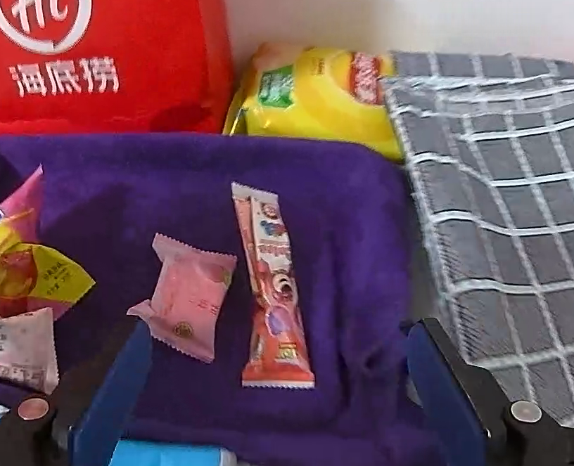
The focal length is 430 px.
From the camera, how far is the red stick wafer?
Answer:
~23.8 centimeters
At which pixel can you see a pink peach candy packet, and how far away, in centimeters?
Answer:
(x=189, y=299), 23.4 centimeters
